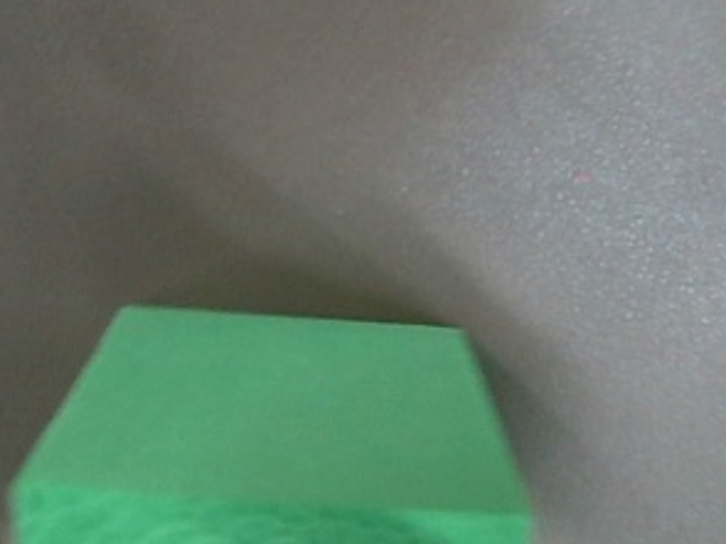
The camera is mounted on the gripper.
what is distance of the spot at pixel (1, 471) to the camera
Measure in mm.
171 millimeters
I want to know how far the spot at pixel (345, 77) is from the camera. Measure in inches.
6.0 inches
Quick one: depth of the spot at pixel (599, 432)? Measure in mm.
168 millimeters
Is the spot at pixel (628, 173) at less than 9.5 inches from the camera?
yes
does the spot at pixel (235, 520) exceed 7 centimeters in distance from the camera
yes
